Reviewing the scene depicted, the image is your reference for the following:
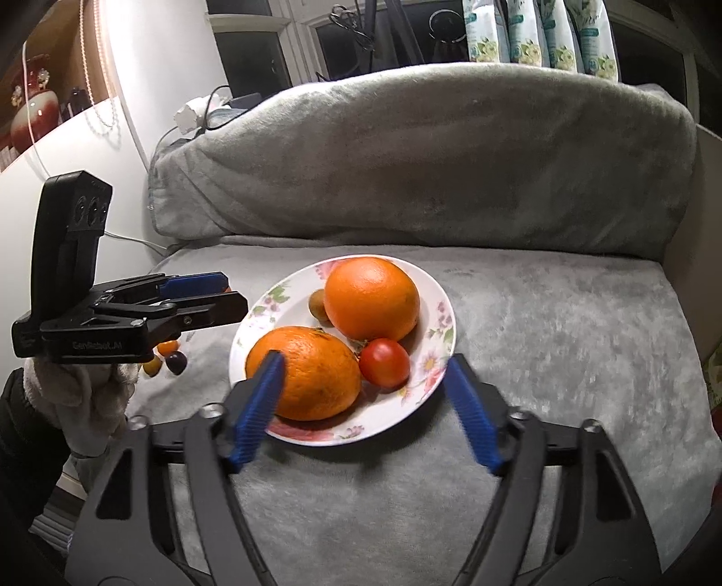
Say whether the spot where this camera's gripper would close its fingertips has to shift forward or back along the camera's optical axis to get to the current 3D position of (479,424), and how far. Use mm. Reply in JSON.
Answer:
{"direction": "back", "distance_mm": 55}

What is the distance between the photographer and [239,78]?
27.05 inches

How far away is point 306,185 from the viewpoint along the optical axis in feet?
0.978

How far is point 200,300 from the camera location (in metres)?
0.141

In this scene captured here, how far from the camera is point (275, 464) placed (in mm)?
155

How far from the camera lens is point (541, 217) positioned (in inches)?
9.26

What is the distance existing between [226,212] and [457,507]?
0.454 metres

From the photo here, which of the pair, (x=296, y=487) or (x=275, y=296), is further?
(x=275, y=296)

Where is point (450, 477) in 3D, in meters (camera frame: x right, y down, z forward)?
(0.051, 0.114, 0.129)

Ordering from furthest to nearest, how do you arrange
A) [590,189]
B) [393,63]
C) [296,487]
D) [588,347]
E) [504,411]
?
1. [393,63]
2. [590,189]
3. [588,347]
4. [296,487]
5. [504,411]

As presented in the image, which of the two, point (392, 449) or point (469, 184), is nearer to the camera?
point (392, 449)

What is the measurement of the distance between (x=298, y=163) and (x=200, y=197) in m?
0.245

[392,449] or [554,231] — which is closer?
[392,449]

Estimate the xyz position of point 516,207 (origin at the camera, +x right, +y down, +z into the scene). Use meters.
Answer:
(0.154, -0.077, 0.241)

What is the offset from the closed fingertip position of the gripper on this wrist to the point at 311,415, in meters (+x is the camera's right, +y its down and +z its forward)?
(-0.031, 0.040, 0.017)

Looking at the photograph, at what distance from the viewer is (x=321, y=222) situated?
343mm

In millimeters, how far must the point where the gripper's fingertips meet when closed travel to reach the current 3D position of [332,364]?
30

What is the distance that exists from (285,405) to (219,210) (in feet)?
1.215

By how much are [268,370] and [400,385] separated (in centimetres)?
10.3

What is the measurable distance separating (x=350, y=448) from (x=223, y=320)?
11.4 cm

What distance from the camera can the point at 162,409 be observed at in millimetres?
204

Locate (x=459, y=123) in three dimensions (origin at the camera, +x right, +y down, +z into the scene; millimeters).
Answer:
(86, -144, 208)

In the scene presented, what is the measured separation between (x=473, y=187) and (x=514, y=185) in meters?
0.042

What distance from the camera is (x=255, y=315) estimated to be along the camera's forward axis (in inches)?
9.51

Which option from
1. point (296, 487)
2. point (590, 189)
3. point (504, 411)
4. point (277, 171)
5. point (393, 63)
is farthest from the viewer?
point (393, 63)

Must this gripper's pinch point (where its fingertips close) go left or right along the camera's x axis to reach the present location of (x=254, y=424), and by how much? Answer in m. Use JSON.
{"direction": "left", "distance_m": 0.035}

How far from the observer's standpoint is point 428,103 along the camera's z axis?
0.206m
